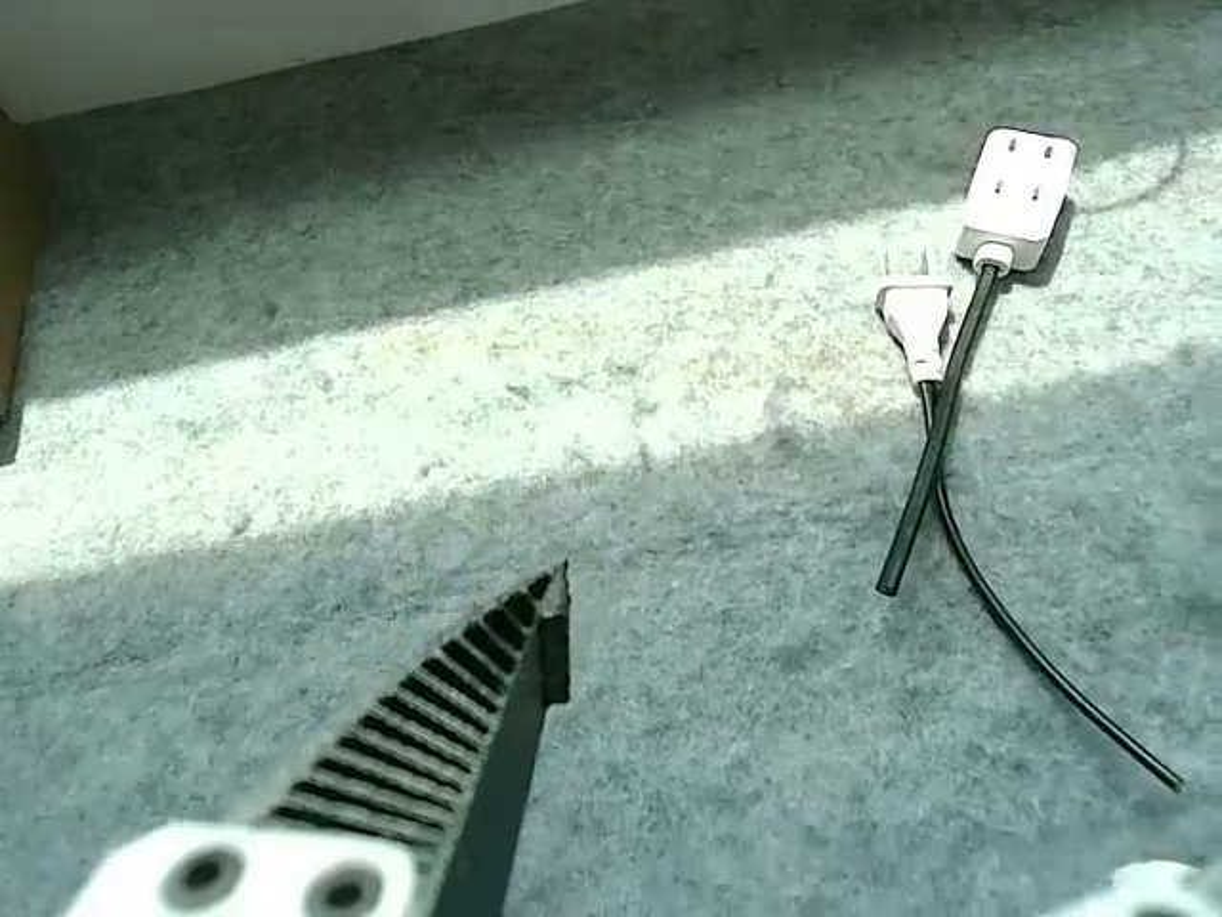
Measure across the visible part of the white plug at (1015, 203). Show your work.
Real size ≈ 2.9 cm
Edge pixels: (968, 191), (1058, 214)
Size in the image = √((1058 - 968)² + (214 - 191)²) = 93 px
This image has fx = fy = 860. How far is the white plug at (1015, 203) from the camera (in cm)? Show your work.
Depth = focal length · real size / size in the image = 860 · 2.9 / 93 = 26.8 cm
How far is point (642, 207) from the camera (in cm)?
33.0
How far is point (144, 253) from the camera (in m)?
0.346
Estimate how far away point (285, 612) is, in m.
0.254
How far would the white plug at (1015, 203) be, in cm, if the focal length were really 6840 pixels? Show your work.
Depth = focal length · real size / size in the image = 6840 · 2.9 / 93 = 213.3 cm
